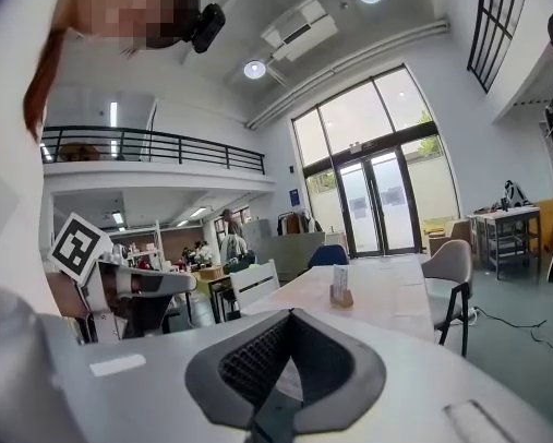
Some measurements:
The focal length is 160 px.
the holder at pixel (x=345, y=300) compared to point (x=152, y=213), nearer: The holder at pixel (x=345, y=300).
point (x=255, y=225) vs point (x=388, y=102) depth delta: 2.26 m.
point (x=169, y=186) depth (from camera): 3.07 m.
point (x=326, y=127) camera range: 4.14 m.
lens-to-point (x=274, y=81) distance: 4.40 m.
